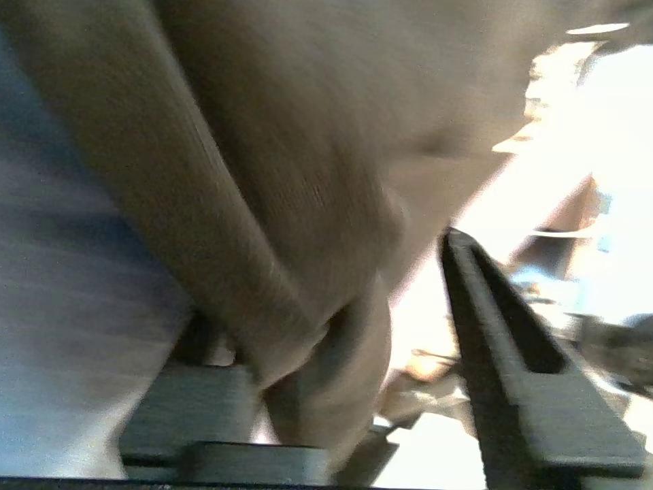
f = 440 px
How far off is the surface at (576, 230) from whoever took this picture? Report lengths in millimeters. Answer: It's roughly 1146 mm from the lens.
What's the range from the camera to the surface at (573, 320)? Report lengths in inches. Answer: Somewhere near 22 in.
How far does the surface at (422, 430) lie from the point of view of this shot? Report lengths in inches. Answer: 18 in, roughly.
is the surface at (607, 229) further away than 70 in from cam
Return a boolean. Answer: False
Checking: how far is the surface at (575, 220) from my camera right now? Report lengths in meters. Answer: Roughly 1.14 m.
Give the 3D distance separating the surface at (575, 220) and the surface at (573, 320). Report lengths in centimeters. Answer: approx 70 cm
